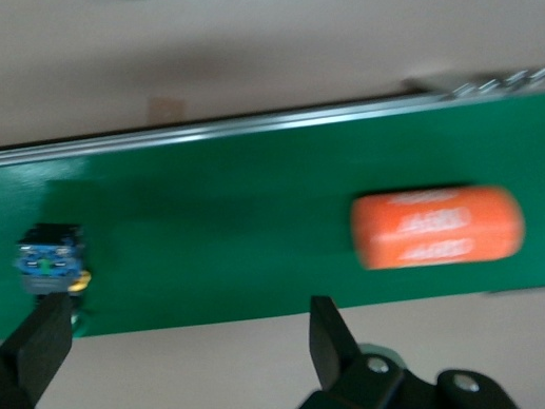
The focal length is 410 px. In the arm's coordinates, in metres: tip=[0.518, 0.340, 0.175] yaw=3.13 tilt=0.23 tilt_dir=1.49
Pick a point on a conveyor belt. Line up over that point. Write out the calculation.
Conveyor belt: pixel (230, 219)
Where the gripper would land: (204, 190)
Offset right in the image ≈ 0.017 m
Offset up in the image ≈ -0.023 m
Image right, in the arm's axes = (cos(yaw), sin(yaw)) = (cos(3.13), sin(3.13)) = (-1.000, 0.012)
Image up, in the arm's axes = (-sin(yaw), cos(yaw)) = (-0.012, -1.000)
Move = offset right × image right + offset up × image up = 0.017 × (-1.000, 0.012) + (-0.023) × (-0.012, -1.000) = (-0.017, 0.023) m
New position = tip + move = (0.518, 0.340) + (-0.017, 0.023) = (0.501, 0.363) m
Distance to move = √((-0.017)² + 0.023²) = 0.029 m
Lined up before moving (within 0.02 m)? 0.029 ≥ 0.02, so no
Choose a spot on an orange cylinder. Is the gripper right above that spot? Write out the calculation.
Orange cylinder: pixel (438, 228)
Where the gripper would land: (204, 190)
Offset right in the image ≈ 0.145 m
Offset up in the image ≈ -0.017 m
Image right, in the arm's axes = (cos(yaw), sin(yaw)) = (cos(3.13), sin(3.13)) = (-1.000, 0.012)
Image up, in the arm's axes = (-sin(yaw), cos(yaw)) = (-0.012, -1.000)
Move = offset right × image right + offset up × image up = 0.145 × (-1.000, 0.012) + (-0.017) × (-0.012, -1.000) = (-0.145, 0.019) m
New position = tip + move = (0.518, 0.340) + (-0.145, 0.019) = (0.373, 0.359) m
Distance to move = √((-0.145)² + 0.019²) = 0.146 m
Lined up (within 0.02 m)? 0.146 ≥ 0.02, so no
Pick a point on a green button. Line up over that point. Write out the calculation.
Green button: pixel (51, 260)
Where the gripper would land: (204, 190)
Offset right in the image ≈ -0.103 m
Offset up in the image ≈ -0.043 m
Image right, in the arm's axes = (cos(yaw), sin(yaw)) = (cos(3.13), sin(3.13)) = (-1.000, 0.012)
Image up, in the arm's axes = (-sin(yaw), cos(yaw)) = (-0.012, -1.000)
Move = offset right × image right + offset up × image up = -0.103 × (-1.000, 0.012) + (-0.043) × (-0.012, -1.000) = (0.104, 0.042) m
New position = tip + move = (0.518, 0.340) + (0.104, 0.042) = (0.622, 0.382) m
Distance to move = √(0.104² + 0.042²) = 0.112 m
Lined up before moving (within 0.02 m)? 0.112 ≥ 0.02, so no
